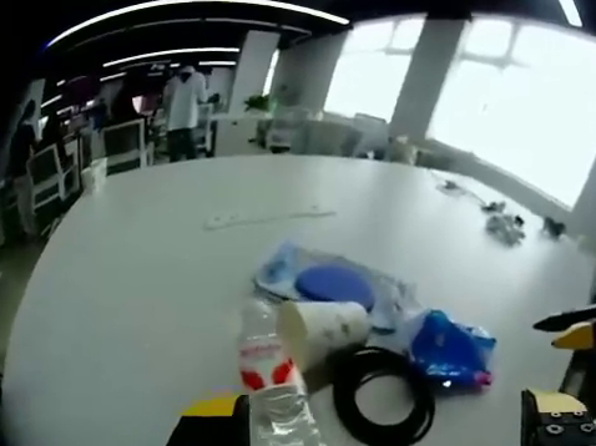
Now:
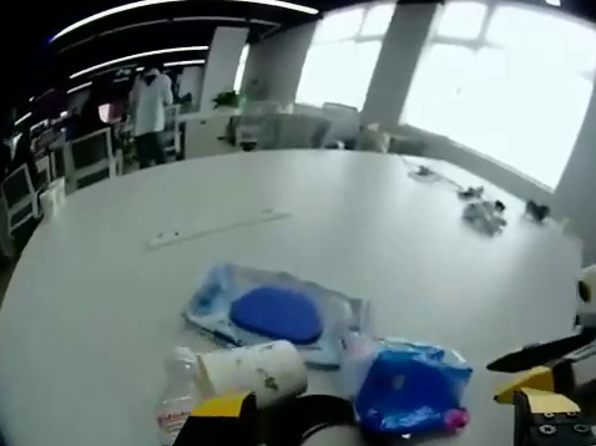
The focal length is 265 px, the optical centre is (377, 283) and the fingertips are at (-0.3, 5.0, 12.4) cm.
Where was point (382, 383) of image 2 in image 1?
[428, 339]
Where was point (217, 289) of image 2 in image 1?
[282, 264]
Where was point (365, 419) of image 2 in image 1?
[416, 364]
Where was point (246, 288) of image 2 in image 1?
[306, 265]
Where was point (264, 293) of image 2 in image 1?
[325, 270]
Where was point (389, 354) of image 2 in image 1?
[435, 314]
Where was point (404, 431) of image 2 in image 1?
[445, 379]
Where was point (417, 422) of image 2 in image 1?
[453, 375]
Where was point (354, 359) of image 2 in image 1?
[407, 320]
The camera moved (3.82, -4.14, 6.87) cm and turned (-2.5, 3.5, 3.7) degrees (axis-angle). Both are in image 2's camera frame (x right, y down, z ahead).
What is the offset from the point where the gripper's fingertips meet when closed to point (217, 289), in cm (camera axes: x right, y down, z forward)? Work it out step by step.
In image 1: (282, 264)
Lens distortion: too large to triangulate
Depth ≈ 28.1 cm
Right of the camera ≈ -19.6 cm
Down from the camera ≈ 0.7 cm
From the fingertips = (right, down, depth) − fingertips = (-19.6, 0.7, 28.1) − (-0.3, 5.0, 12.4) = (-19.3, -4.3, 15.7) cm
Would the fingertips close on that exact spot? no
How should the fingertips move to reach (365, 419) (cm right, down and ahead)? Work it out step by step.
In image 1: (416, 364)
Lens distortion: too large to triangulate
Depth ≈ 18.9 cm
Right of the camera ≈ -0.9 cm
Down from the camera ≈ 10.6 cm
From the fingertips = (right, down, depth) − fingertips = (-0.9, 10.6, 18.9) − (-0.3, 5.0, 12.4) = (-0.6, 5.6, 6.5) cm
Would the fingertips close on that exact spot? no
